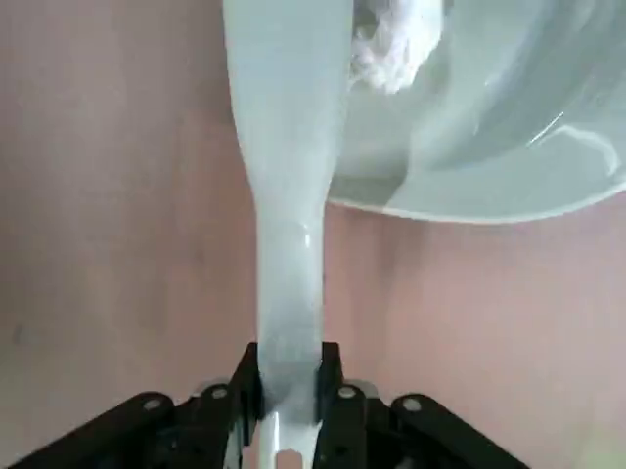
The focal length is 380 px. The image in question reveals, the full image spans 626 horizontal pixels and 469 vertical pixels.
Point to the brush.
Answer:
[288,148]

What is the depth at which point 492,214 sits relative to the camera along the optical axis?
0.194 meters

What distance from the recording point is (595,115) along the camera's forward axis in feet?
0.580

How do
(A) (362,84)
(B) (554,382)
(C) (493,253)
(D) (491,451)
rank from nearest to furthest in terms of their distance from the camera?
(D) (491,451) < (A) (362,84) < (C) (493,253) < (B) (554,382)

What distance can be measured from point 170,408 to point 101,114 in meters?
0.163

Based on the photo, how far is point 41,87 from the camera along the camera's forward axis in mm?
193

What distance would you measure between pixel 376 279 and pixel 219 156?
12.0 cm

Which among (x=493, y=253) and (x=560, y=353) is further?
(x=560, y=353)

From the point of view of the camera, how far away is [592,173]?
0.180 meters

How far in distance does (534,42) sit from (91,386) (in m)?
0.346

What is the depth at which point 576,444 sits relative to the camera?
302 millimetres

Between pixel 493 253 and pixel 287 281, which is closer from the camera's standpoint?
pixel 287 281

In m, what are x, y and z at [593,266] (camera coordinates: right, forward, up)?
(0.177, 0.238, -0.017)

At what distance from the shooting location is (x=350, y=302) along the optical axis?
0.246 m

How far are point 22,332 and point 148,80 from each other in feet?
0.628

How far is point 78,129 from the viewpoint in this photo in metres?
0.201

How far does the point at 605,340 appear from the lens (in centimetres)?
26.1

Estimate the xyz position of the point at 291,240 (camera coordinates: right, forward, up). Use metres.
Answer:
(-0.008, 0.127, 0.000)

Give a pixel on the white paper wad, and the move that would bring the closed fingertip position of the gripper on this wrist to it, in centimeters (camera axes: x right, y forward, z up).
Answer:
[396,43], offset (4.5, 1.5, 14.0)
